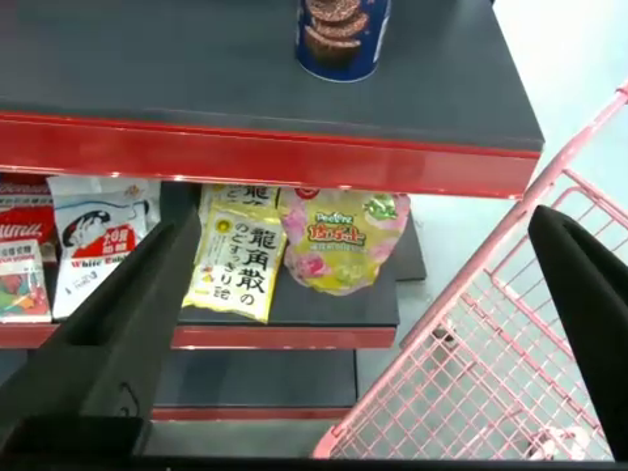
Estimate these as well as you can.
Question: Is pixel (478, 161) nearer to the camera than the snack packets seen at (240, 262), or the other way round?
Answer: Pixel (478, 161).

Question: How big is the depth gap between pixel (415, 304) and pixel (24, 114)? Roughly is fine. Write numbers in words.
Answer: One thousand fifteen millimetres.

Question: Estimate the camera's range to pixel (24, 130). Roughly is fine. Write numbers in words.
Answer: Two hundred seventy-seven millimetres.

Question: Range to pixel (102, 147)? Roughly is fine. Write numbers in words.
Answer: Two hundred eighty-five millimetres.

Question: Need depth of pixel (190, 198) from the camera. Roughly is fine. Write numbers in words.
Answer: Seven hundred forty-two millimetres.

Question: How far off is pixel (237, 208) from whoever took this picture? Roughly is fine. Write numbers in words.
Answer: Seven hundred fourteen millimetres.

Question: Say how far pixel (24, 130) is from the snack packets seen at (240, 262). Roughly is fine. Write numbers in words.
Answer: Four hundred eleven millimetres.

